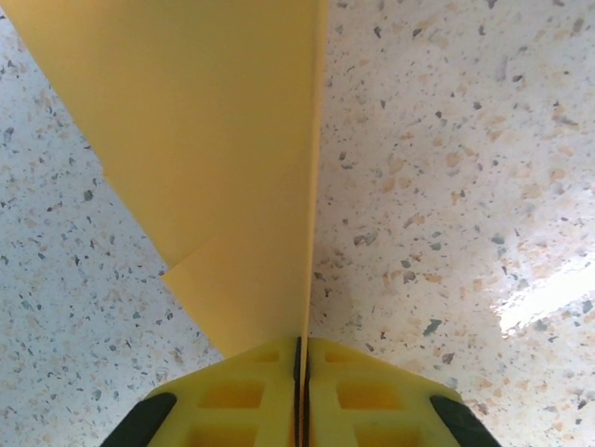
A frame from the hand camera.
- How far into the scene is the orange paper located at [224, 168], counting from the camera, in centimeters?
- 9.8 cm
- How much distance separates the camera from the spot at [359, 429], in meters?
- 0.055 m
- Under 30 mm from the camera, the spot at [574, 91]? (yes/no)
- No
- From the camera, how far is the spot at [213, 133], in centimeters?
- 9.8 cm
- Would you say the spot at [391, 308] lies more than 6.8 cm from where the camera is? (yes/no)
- Yes
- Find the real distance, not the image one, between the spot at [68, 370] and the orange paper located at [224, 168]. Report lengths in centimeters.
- 9.8 cm
